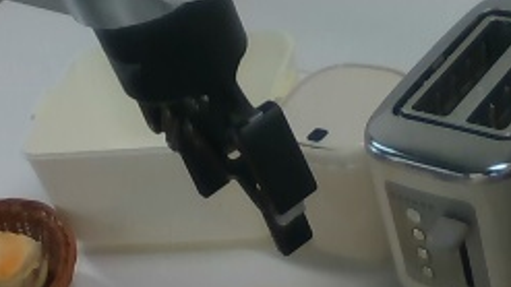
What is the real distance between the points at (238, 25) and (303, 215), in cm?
11.3
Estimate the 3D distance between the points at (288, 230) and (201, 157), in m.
0.100
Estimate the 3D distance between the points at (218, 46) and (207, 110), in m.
0.037
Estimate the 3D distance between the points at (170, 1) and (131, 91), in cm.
7.0
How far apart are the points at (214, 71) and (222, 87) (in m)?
0.011
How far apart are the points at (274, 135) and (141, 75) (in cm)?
7.6
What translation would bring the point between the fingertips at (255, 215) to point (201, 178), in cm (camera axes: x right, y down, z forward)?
-3.5, -2.0, 2.3
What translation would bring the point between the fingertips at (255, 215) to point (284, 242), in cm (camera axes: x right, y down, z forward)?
1.9, 0.9, -4.7
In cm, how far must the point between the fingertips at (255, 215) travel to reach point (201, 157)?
5.1
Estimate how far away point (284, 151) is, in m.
0.662
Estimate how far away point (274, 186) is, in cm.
66.2
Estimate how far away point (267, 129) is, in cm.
65.5
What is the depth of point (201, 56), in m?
0.655
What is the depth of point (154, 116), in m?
0.766
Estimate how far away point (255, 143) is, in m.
0.651
